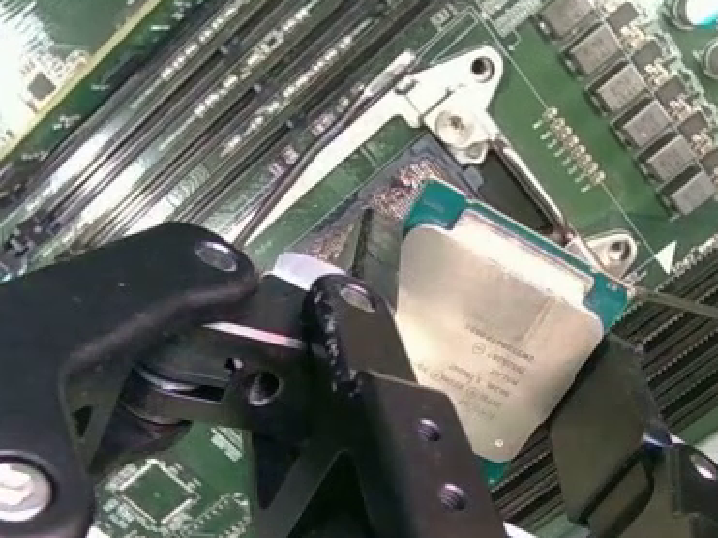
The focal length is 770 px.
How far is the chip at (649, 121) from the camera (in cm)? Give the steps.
Actual span ≈ 1.1 cm
Edge pixels: (626, 142), (664, 110)
Span in pixels = √((664 - 626)² + (142 - 110)²) = 50 px
Depth = focal length · actual span / span in pixels = 770 · 1.1 / 50 = 16.9 cm
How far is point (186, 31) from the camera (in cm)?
16.4
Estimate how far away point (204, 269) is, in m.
0.10
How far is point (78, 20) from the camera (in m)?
0.17
